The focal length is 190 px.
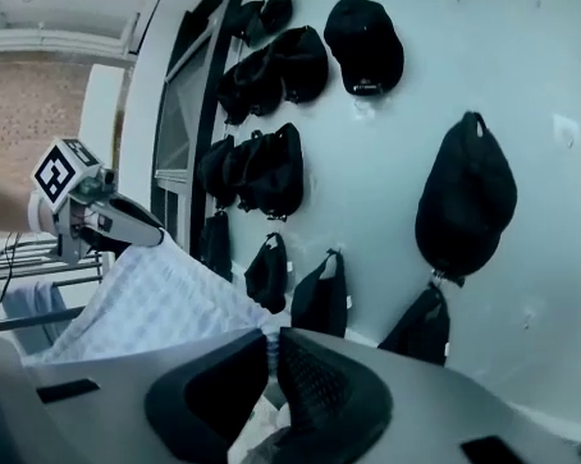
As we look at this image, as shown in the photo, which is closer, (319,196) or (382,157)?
(382,157)

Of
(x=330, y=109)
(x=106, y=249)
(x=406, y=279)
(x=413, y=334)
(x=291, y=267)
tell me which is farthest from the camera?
(x=291, y=267)

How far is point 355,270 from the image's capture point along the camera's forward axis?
0.421 m

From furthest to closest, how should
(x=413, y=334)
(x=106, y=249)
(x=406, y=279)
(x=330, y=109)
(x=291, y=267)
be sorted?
1. (x=291, y=267)
2. (x=330, y=109)
3. (x=406, y=279)
4. (x=413, y=334)
5. (x=106, y=249)

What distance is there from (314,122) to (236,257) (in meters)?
0.543

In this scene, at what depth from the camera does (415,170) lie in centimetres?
32.6

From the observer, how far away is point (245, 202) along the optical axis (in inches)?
24.20

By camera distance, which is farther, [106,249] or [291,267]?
[291,267]

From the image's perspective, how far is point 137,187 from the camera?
4.125 feet

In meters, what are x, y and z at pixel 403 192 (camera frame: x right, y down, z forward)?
(0.217, -0.076, 0.344)

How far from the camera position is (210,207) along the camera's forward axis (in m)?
0.786

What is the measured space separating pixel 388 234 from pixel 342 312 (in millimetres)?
197

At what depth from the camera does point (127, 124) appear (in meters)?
1.062

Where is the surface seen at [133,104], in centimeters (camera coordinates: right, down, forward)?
(-116.2, -98.0, 104.2)

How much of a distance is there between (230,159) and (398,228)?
474 mm

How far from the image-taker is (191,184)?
713 mm

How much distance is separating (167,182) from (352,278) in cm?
123.3

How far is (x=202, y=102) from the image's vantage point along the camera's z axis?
2.096 ft

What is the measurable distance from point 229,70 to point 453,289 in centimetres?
95.0

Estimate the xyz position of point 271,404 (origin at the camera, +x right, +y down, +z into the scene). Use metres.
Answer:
(-0.055, 0.607, 0.545)

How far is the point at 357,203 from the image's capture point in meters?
0.409

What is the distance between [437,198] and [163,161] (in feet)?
5.376

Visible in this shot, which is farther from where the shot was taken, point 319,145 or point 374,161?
point 319,145
